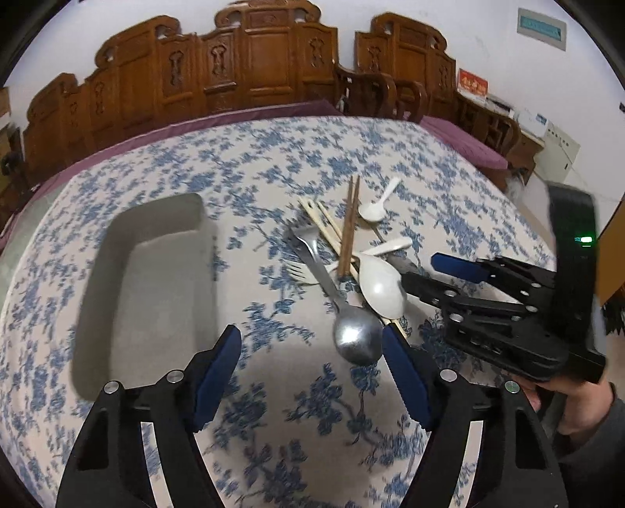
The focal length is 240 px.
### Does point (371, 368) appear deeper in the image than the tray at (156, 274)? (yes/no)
no

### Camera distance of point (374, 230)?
27.7 centimeters

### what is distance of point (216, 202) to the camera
29.9 centimeters

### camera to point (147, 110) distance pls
80.3 centimeters

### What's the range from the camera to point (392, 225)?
28.5 centimeters

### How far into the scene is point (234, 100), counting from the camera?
91.9 centimeters

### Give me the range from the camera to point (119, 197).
31.5 centimeters

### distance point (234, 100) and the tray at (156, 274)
109.0 centimeters

